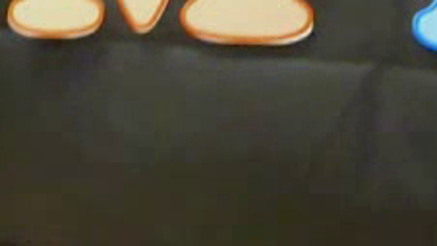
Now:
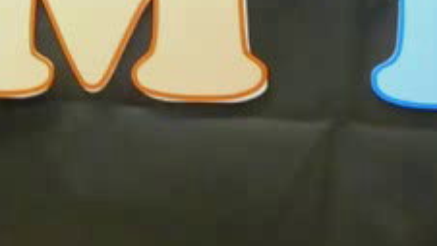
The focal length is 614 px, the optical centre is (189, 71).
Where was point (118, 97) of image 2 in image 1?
[167, 38]
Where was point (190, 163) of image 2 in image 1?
[236, 104]
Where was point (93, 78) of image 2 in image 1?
[143, 18]
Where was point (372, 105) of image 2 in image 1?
[413, 50]
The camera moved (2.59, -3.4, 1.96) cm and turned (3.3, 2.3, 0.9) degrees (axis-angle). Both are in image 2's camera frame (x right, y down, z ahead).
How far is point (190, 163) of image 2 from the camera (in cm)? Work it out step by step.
Same point in image 1: (236, 104)
Lens distortion: too large to triangulate
Depth ≈ 67.4 cm
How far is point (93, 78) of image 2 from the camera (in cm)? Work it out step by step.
Same point in image 1: (143, 18)
Lens distortion: too large to triangulate
Depth ≈ 68.3 cm
